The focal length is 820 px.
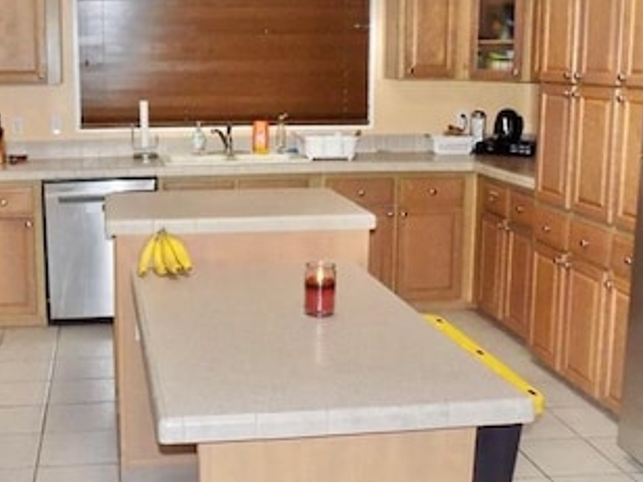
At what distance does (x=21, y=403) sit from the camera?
139 inches

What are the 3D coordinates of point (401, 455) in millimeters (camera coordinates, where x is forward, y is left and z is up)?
(1751, -156, -436)

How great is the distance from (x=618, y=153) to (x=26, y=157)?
10.8ft

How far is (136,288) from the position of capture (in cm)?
226

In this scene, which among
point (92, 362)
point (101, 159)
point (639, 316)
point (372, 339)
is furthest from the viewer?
point (101, 159)

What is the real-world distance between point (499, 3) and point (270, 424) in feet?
13.3

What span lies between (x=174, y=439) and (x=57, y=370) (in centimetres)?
269

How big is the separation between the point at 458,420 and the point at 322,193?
1.80 m

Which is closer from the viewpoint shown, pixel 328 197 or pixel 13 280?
pixel 328 197

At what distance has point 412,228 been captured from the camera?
4.99m

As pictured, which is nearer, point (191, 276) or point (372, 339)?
point (372, 339)

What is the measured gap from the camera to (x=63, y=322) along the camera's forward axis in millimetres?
4599

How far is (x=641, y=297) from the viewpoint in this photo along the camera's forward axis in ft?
10.1

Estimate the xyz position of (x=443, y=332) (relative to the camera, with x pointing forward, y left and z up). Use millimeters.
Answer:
(2149, -297, -227)

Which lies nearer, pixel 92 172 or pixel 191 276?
pixel 191 276

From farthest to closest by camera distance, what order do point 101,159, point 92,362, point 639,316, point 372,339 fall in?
point 101,159 > point 92,362 > point 639,316 > point 372,339

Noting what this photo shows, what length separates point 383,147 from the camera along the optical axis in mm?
5530

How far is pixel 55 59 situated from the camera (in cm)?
460

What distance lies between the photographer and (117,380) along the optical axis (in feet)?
9.63

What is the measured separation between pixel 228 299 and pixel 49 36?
9.91ft

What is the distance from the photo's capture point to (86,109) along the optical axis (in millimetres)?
4996

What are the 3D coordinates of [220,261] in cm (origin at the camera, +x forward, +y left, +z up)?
(281, 35, -7)

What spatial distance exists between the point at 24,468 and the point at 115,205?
103cm
